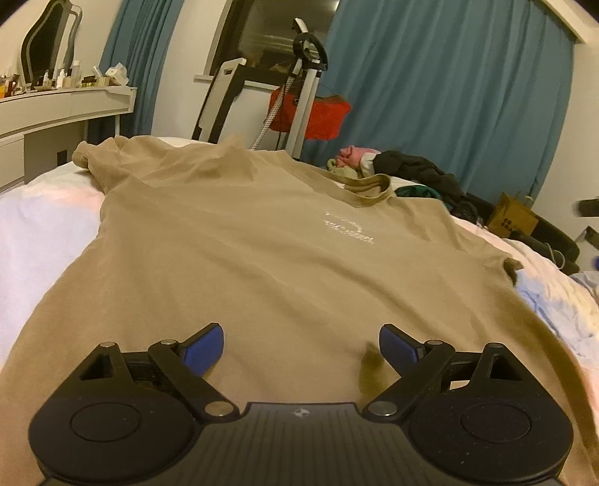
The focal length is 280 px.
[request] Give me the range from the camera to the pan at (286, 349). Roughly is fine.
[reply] No pan in view.
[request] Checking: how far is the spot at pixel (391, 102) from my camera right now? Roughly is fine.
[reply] ~134 centimeters.
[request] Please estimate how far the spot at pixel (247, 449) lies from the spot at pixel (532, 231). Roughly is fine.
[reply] ~200 centimeters.
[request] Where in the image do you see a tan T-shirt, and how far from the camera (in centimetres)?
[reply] (262, 254), 22 centimeters
